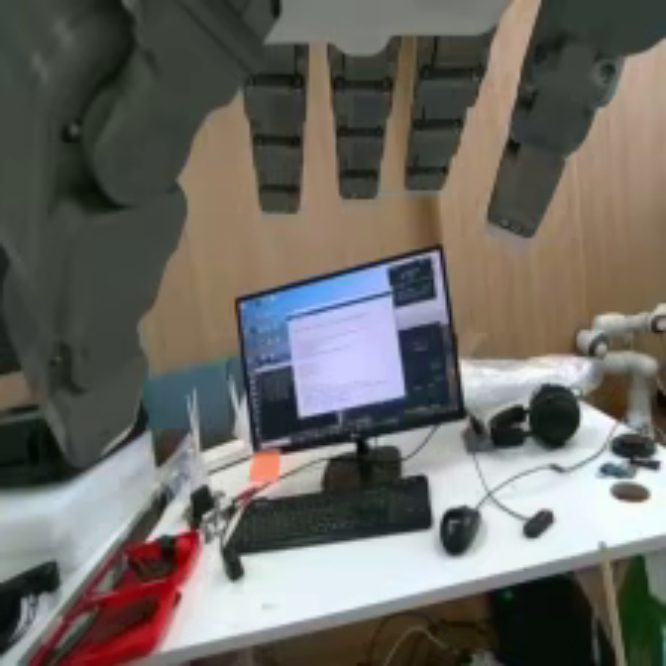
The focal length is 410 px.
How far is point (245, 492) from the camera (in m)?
1.09
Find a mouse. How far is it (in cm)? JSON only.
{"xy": [459, 527], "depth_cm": 72.2}
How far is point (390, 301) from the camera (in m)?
1.01
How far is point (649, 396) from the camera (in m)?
2.42
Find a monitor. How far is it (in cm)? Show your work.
Pixel: (358, 355)
Opposite edges: (246, 373), (452, 345)
Size in the image = √((452 - 246)² + (373 - 345)²) = 208 px
True size ≈ 52.5 cm
Distance from the camera = focal length · true size / size in the image = 410 · 52.5 / 208 = 103.5 cm
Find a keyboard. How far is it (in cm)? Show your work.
Pixel: (402, 503)
Opposite edges: (237, 529), (428, 501)
Size in the image = √((428 - 237)² + (529 - 501)²) = 193 px
True size ≈ 42.9 cm
Distance from the camera = focal length · true size / size in the image = 410 · 42.9 / 193 = 91.1 cm
